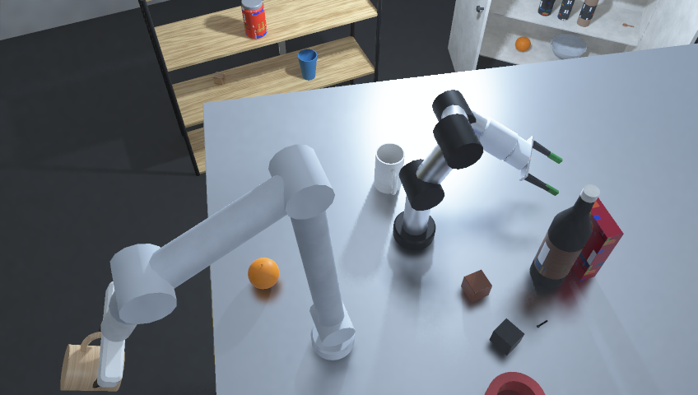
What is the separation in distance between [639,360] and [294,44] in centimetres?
243.3

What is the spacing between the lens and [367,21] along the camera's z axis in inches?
128.85

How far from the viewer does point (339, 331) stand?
110.2cm

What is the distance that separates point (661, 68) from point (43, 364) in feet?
7.377

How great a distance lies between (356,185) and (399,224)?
0.571ft

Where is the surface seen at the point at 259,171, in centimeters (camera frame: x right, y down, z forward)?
(-22.6, -6.6, 148.9)

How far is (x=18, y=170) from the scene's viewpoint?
8.584 feet

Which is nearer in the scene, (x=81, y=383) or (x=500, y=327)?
(x=81, y=383)

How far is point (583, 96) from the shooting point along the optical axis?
1658 mm

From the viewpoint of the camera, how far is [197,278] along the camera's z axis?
2.291 meters

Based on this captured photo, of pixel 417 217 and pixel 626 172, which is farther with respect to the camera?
pixel 626 172

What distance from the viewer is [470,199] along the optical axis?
1438 millimetres

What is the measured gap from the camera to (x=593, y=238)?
121.3 centimetres

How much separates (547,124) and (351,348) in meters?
0.835

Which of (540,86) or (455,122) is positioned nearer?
(455,122)

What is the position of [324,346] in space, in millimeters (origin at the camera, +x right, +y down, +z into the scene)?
(-48, 297, 1171)

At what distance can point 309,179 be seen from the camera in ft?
2.423
